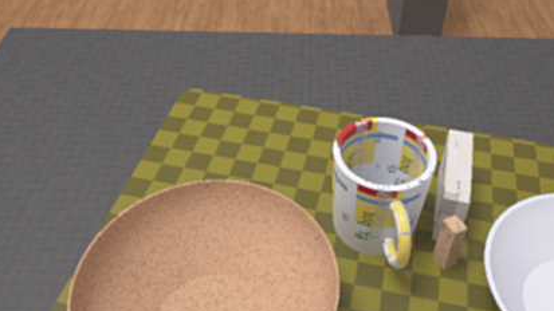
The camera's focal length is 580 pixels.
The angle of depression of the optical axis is 45 deg.
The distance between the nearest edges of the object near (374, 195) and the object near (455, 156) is 0.014 metres.
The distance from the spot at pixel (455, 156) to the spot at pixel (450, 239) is 0.084 metres.
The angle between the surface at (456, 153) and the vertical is 90 deg.
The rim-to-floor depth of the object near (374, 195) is 0.091 metres.
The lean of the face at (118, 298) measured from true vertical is 40 deg.
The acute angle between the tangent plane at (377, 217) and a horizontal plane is 87 deg.
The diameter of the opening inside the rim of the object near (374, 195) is 0.076 metres.
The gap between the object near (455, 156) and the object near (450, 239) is 0.010 metres.
